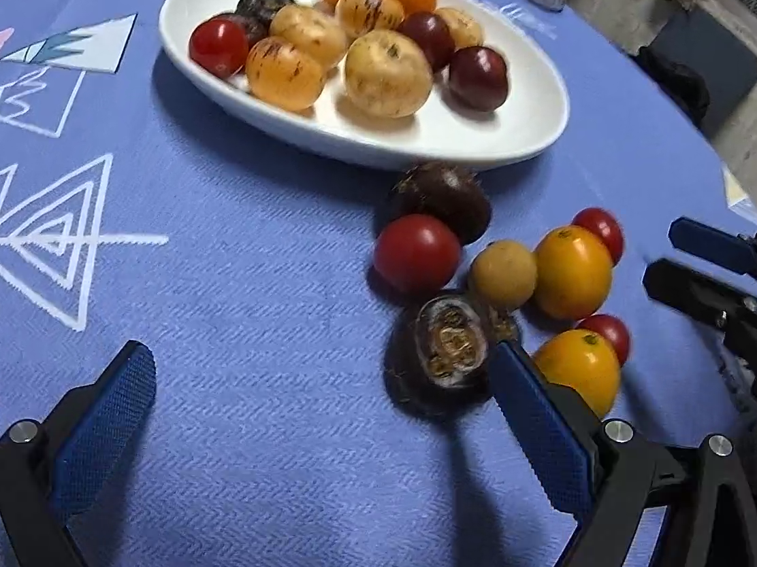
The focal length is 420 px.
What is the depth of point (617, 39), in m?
1.284
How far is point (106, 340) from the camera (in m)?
0.125
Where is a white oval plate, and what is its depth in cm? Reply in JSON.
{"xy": [531, 119], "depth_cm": 22.5}
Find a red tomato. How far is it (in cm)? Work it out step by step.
Position in the image: (417, 251)
Edge pixels: (385, 229), (449, 280)
Apparent size = sqrt((449 - 385)^2 + (280 - 229)^2) = 82 px
Real size: about 3.0 cm
Distance = focal length * real size / apparent size = 420 * 3.0 / 82 = 15.4 cm
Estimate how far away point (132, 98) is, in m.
0.206
